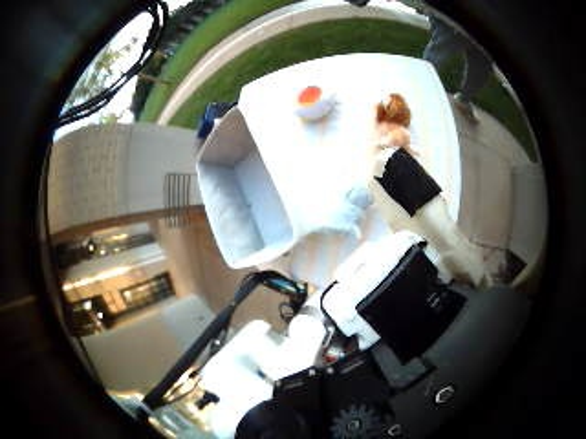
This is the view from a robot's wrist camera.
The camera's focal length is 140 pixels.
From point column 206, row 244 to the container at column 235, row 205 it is 88.8 inches.
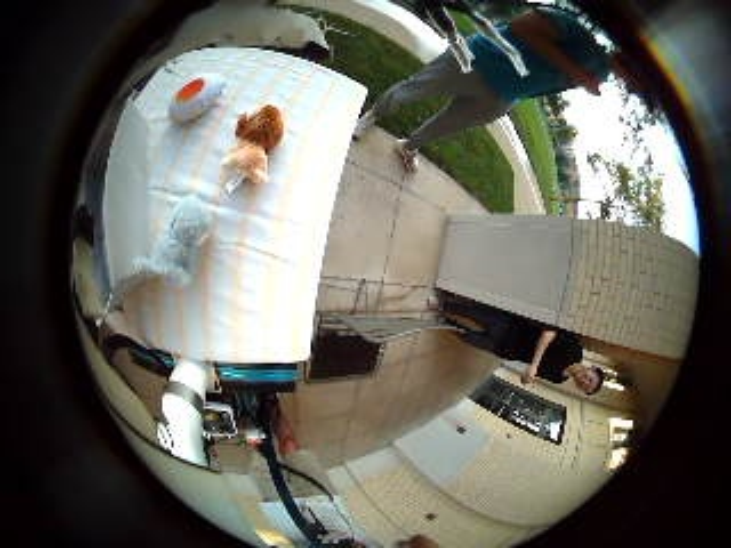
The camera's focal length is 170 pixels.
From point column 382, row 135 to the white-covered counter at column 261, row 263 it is 56.1 inches.
